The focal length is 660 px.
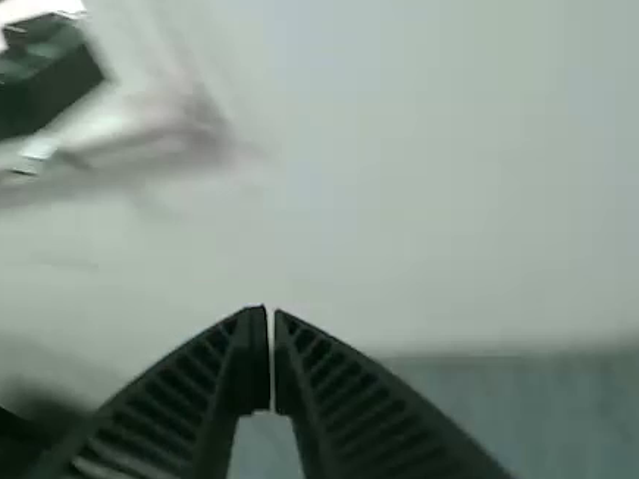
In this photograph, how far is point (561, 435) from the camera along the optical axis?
1.432 feet

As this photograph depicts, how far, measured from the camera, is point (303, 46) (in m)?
0.40

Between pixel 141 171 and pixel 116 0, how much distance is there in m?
0.14

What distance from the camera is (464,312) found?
20.12 inches

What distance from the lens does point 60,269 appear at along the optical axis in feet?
2.06

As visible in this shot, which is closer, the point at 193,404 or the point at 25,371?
the point at 193,404

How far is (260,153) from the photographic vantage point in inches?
18.20

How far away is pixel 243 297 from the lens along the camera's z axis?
0.58 metres

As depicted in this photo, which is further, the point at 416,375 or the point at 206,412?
the point at 416,375

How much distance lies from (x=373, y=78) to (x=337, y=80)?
0.02m

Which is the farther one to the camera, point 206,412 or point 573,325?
point 573,325

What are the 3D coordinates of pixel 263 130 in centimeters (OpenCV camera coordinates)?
(-3.8, -7.5, 44.8)

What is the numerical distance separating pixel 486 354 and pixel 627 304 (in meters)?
0.11

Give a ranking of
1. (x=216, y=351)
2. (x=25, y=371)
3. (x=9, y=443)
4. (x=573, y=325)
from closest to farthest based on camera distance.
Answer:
1. (x=216, y=351)
2. (x=573, y=325)
3. (x=9, y=443)
4. (x=25, y=371)

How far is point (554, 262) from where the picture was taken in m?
0.45

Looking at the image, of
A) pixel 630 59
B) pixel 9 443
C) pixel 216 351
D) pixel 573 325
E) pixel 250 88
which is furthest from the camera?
pixel 9 443

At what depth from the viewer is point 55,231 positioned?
23.27 inches

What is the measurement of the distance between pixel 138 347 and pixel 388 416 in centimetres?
62.0

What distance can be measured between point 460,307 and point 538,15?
0.24m

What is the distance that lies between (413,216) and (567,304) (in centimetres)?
12.6

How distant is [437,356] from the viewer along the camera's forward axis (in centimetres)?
53.4

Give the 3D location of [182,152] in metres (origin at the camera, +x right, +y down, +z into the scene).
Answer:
(-0.100, -0.064, 0.482)

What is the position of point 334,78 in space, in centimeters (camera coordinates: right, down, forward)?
(0.9, -9.9, 40.5)
